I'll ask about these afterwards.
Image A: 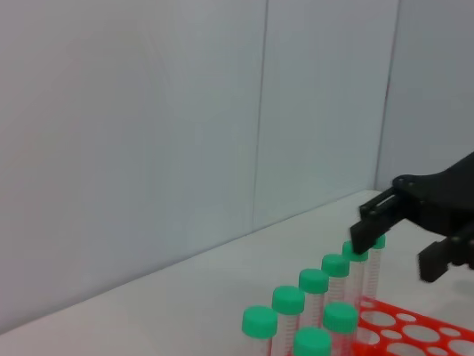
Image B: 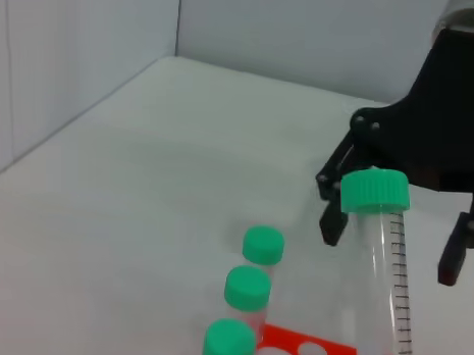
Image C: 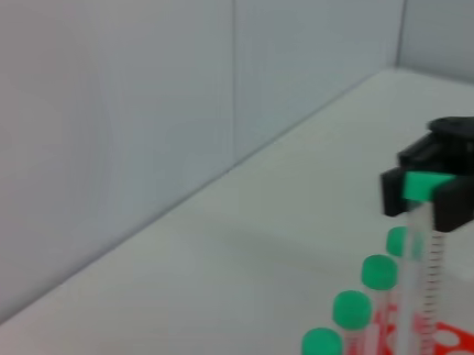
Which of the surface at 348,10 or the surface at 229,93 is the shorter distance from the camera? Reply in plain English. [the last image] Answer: Comparing the surface at 348,10 and the surface at 229,93, the smaller distance from the camera belongs to the surface at 229,93.
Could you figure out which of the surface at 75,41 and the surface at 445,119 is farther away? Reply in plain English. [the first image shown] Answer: Of the pair the surface at 75,41 and the surface at 445,119, the one farther out is the surface at 445,119.
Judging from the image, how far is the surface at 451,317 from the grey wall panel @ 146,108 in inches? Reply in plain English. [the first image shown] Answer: The straight-line distance between the surface at 451,317 and the grey wall panel @ 146,108 is 15.5 inches.
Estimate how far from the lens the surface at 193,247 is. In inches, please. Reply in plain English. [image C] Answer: Seen from the camera, the surface at 193,247 lies at a depth of 23.4 inches.
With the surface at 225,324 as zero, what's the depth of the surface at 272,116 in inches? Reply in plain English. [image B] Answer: From the viewpoint, the surface at 272,116 is farther than the surface at 225,324 by approximately 19.0 inches.
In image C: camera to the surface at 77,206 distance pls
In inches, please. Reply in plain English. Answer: The surface at 77,206 lies at roughly 21.7 inches from the camera.
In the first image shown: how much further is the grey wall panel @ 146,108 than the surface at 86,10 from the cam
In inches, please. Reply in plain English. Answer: From the viewpoint, the grey wall panel @ 146,108 is farther than the surface at 86,10 by approximately 3.0 inches.
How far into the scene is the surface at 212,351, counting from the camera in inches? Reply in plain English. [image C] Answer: The picture puts the surface at 212,351 at a depth of 19.2 inches.
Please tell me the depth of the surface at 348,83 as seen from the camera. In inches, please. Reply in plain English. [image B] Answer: The estimated depth of the surface at 348,83 from the camera is 32.8 inches.
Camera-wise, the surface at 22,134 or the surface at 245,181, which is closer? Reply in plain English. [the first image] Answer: Between the surface at 22,134 and the surface at 245,181, the one that comes first in depth is the surface at 22,134.
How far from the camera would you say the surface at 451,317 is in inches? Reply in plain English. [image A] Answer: From where the picture was taken, the surface at 451,317 is about 22.5 inches away.
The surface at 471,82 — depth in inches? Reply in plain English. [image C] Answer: The camera sees the surface at 471,82 at a depth of 36.0 inches.
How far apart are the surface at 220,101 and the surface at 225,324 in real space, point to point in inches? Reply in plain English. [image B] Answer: The 3D distance between the surface at 220,101 and the surface at 225,324 comes to 20.6 inches.
